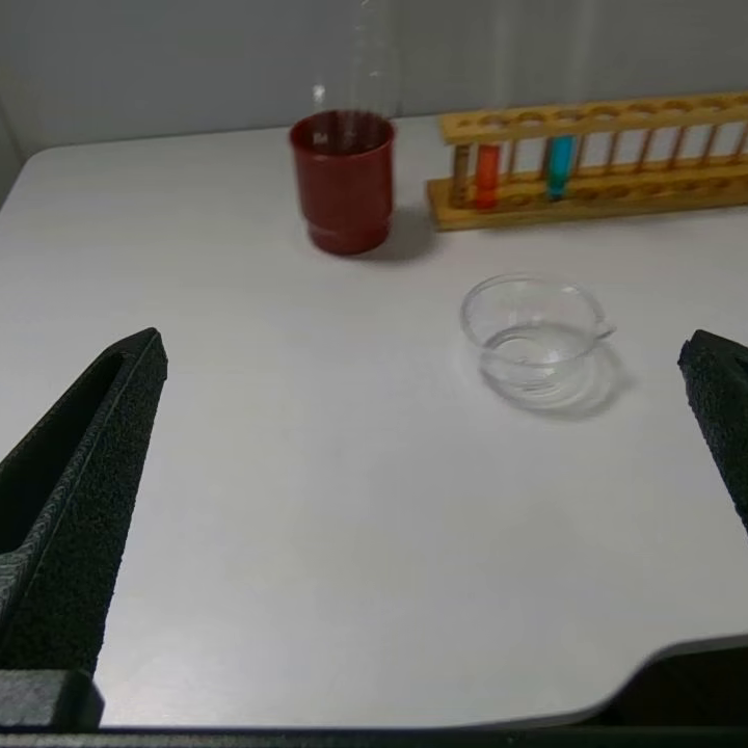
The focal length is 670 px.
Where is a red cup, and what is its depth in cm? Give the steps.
Pixel: (328, 172)
Opposite edges: (342, 111), (342, 254)
Size in pixels = 254 − 111 = 143 px
Physical size ≈ 11.0 cm
Distance = focal length × physical size / size in pixels = 670 × 11.0 / 143 = 51.5 cm
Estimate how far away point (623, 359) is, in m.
0.45
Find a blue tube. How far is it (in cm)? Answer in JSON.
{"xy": [559, 164], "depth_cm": 54.3}
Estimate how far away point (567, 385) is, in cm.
43.5
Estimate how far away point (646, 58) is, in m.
0.70
